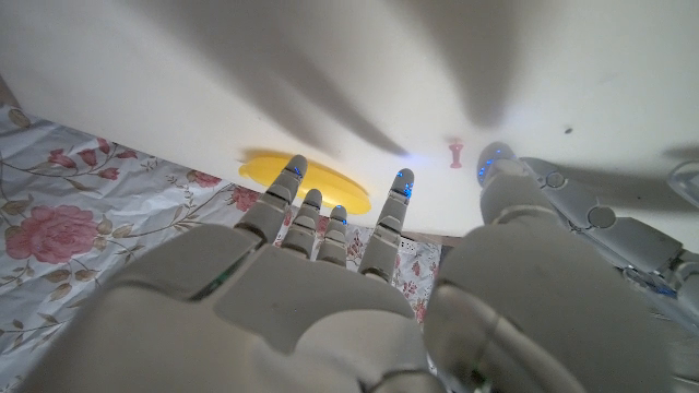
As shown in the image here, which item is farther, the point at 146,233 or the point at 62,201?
the point at 146,233

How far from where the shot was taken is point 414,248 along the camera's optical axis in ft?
2.922

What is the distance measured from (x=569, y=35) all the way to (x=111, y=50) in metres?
0.219

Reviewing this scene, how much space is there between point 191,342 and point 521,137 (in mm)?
167

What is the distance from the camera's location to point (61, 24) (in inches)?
5.06

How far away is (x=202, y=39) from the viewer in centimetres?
11.7

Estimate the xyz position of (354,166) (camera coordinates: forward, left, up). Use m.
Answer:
(0.236, -0.001, 0.035)

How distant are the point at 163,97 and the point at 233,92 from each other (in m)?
0.071

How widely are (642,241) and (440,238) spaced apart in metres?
0.499

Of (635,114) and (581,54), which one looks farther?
(635,114)

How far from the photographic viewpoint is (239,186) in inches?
20.51

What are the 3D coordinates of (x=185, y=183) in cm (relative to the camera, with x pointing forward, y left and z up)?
(45.4, 31.2, 3.7)

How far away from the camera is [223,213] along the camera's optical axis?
0.496m

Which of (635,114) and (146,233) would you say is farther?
(146,233)

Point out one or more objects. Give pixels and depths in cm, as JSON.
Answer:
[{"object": "small red pin", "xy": [454, 154], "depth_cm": 17.2}]

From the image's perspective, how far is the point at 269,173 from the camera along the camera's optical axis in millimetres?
240

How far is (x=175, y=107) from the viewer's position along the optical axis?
194 millimetres

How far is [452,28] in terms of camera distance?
0.285 ft
